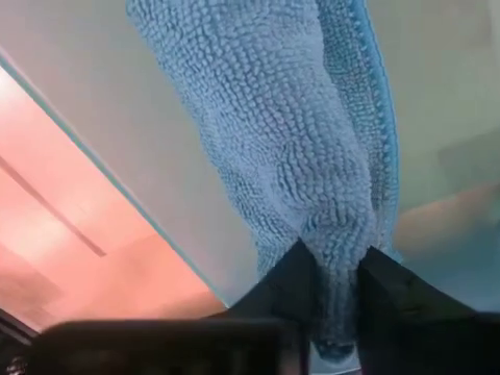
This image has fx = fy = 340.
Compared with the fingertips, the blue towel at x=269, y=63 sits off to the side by 0.7 inches left.
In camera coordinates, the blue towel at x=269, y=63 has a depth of 3.6 inches.
